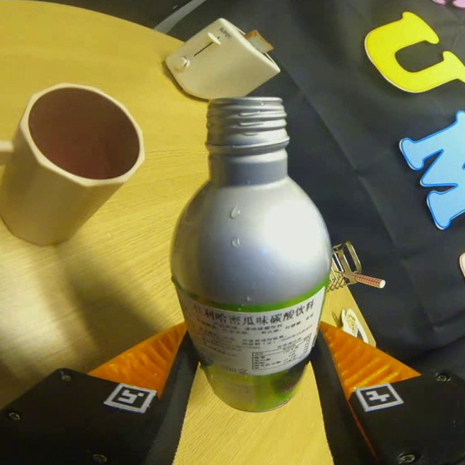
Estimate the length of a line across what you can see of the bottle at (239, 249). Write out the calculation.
Actual size: about 5.5 cm
Edges: (174, 235), (330, 269)
Apparent size = sqrt((330 - 174)^2 + (269 - 235)^2) = 160 px
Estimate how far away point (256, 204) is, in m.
0.082
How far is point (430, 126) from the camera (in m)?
0.624
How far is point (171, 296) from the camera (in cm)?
24.0
